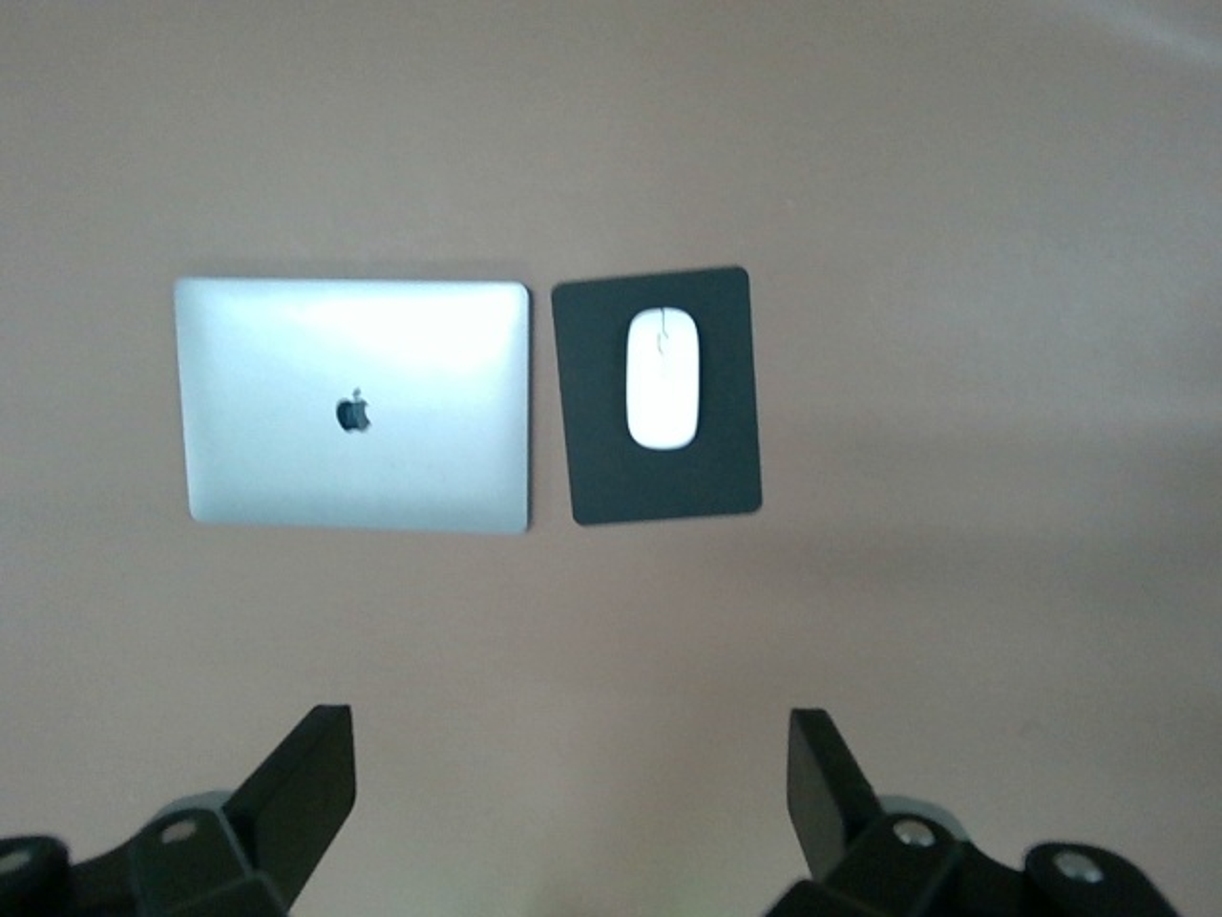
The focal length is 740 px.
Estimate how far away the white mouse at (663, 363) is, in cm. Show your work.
Real span ≈ 11.7 cm
Endpoints: (663, 308), (663, 449)
Span in the image = 449 − 308 = 141 px
Depth = focal length × real span ÷ span in the image = 740 × 11.7 ÷ 141 = 61.4 cm
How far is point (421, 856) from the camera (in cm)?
70.6
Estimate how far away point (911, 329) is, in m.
0.610
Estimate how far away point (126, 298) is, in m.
0.636
